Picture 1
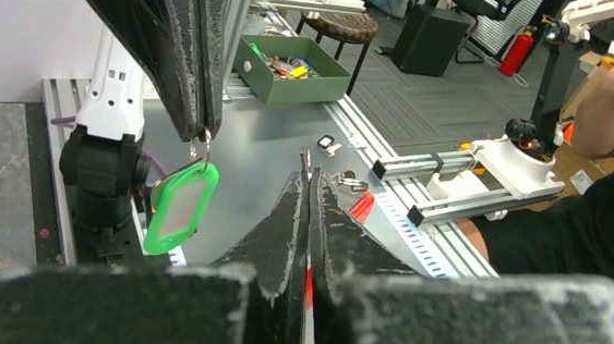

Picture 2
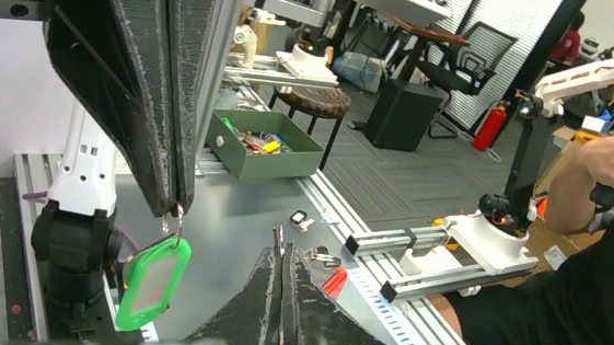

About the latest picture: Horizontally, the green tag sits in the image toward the left.
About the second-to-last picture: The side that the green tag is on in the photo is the left.
